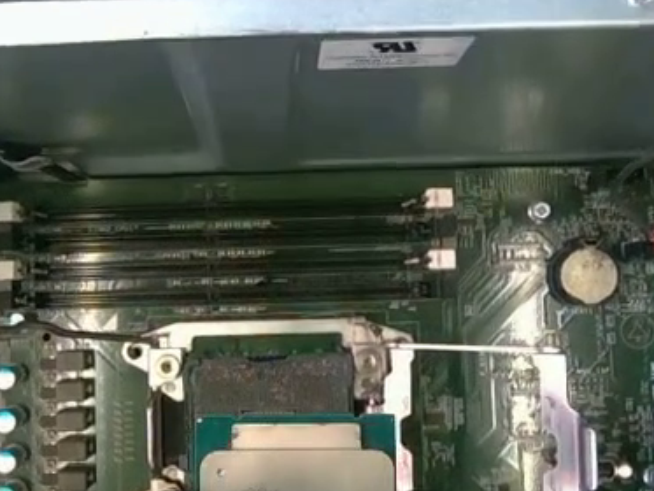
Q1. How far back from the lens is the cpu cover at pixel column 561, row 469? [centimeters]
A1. 20.6cm

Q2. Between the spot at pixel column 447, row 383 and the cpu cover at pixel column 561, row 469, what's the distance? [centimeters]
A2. 5.3cm

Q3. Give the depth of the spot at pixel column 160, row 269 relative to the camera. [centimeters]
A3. 24.4cm

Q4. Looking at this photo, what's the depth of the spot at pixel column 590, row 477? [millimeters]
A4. 198mm

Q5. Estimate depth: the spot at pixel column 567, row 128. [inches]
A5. 8.4in

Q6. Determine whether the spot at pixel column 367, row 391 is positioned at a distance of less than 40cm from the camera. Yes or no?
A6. Yes

